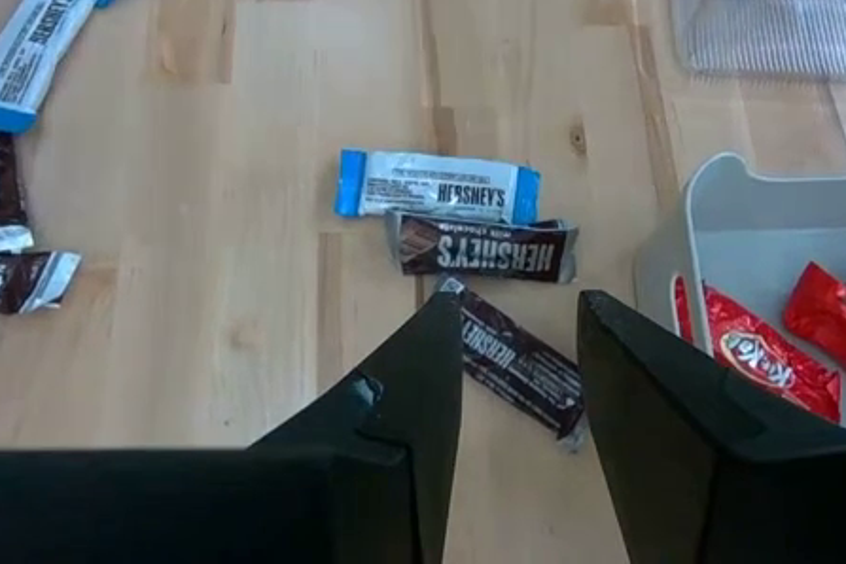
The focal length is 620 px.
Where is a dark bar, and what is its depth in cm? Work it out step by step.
Location: (513, 364)
Edges: (490, 388), (528, 334)
Apparent span = sqrt((528 - 490)^2 + (388 - 334)^2) = 66 px
True span ≈ 2.8 cm
Distance from the camera = focal length * true span / apparent span = 620 * 2.8 / 66 = 26.3 cm
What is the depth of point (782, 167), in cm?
31.4
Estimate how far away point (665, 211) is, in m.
0.30
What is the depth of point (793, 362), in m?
0.26
